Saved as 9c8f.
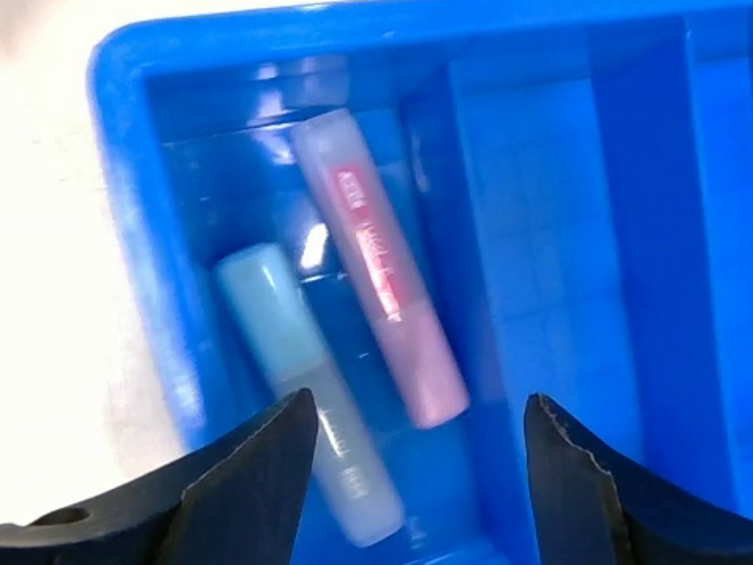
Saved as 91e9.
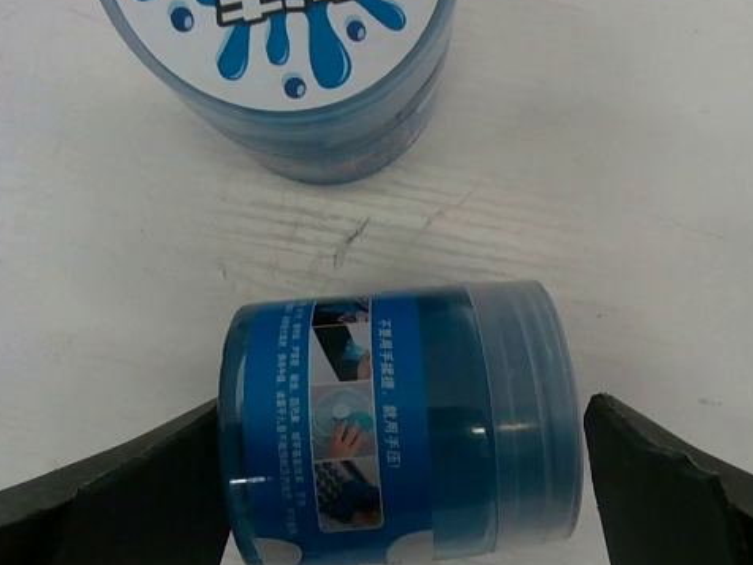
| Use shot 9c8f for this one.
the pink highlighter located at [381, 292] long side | 11.4 cm |
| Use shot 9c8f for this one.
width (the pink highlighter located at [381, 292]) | 2.3 cm |
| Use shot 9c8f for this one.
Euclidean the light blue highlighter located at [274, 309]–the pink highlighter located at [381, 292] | 3.7 cm |
